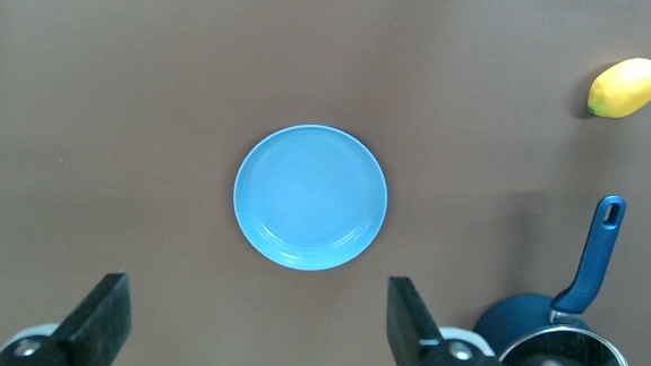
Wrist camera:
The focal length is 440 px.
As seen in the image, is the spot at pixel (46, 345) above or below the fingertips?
Below.
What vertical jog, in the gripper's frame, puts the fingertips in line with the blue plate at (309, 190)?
73 millimetres down.
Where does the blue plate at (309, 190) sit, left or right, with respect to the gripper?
Right.
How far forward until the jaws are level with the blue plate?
~415 millimetres.
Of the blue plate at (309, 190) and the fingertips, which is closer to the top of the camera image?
The blue plate at (309, 190).
